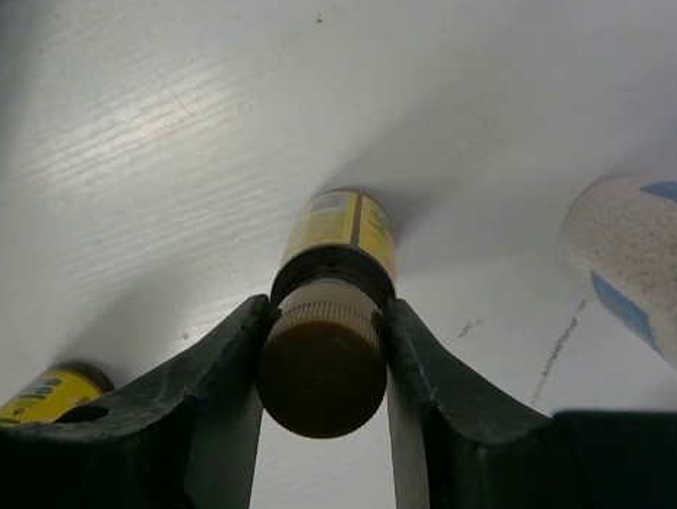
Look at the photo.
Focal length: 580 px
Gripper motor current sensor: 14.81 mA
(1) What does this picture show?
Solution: A dark gripper holds a small capped bottle with a yellow label above a scuffed pale surface, with another yellow-labelled item at the lower left and a whitish, textured object with blue patches at the right.
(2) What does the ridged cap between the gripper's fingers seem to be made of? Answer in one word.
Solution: Plastic
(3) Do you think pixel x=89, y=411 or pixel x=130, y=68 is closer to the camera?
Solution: Pixel x=89, y=411
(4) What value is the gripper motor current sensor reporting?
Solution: The gripper motor current sensor reports 14.81 mA.
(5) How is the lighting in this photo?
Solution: It is fairly dim, with a soft glare at the upper left and soft shadows.
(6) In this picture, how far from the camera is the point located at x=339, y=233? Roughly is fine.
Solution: 18 cm
